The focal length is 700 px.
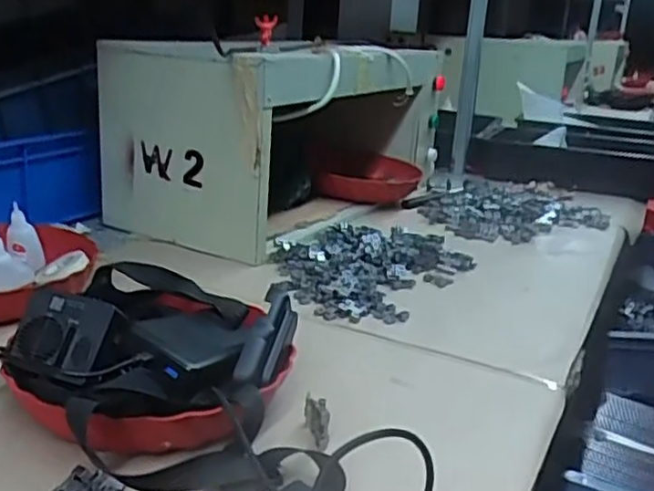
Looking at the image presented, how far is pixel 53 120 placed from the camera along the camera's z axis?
1091 mm

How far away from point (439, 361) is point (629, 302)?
38.81 inches

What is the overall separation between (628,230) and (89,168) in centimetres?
97.2

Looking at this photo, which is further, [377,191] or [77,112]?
[377,191]

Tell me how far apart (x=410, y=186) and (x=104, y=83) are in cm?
62.1

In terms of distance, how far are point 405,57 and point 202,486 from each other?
1.036m

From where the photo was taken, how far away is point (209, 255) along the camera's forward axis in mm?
1000

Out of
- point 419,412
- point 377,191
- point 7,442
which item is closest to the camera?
point 7,442

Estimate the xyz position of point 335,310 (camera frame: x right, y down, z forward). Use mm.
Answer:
(10, 78, 833)

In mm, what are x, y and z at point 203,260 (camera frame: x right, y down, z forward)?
(-180, 22, 1008)

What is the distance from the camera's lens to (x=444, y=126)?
1.757 m

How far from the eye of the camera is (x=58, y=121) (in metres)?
1.095

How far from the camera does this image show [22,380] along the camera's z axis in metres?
0.531

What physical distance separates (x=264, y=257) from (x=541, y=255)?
440 mm

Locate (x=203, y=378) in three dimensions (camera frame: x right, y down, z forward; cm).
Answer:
(-9.8, 10.6, 55.1)

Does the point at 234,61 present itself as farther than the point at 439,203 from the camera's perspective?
No

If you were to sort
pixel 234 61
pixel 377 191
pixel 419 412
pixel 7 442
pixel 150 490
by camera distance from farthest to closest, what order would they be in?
pixel 377 191 → pixel 234 61 → pixel 419 412 → pixel 7 442 → pixel 150 490

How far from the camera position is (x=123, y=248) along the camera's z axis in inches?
41.62

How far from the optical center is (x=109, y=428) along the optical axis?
503 mm

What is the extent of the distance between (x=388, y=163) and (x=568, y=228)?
0.386 metres

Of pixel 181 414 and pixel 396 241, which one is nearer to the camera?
pixel 181 414

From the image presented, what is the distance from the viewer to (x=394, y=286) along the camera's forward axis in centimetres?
92.5

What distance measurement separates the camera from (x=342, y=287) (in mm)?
881
